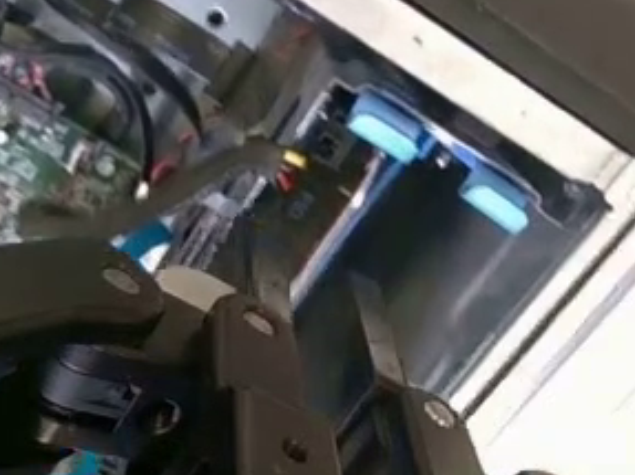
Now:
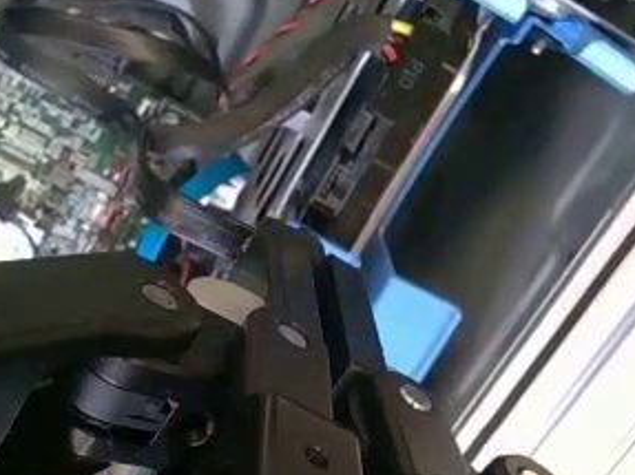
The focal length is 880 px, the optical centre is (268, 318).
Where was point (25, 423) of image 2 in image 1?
on the gripper
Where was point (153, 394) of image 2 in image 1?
moved
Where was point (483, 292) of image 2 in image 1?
hidden
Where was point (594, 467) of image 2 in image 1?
out of view
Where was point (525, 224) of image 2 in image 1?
[427, 317]
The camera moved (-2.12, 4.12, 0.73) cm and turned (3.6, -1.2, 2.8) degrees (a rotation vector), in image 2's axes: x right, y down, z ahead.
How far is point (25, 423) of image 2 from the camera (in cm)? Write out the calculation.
Same point in image 1: it moves with the camera, so can't triangulate
Depth by eye: about 10.8 cm
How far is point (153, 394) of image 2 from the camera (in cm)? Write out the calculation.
Same point in image 1: it moved, so can't triangulate
Depth by eye: about 11.1 cm
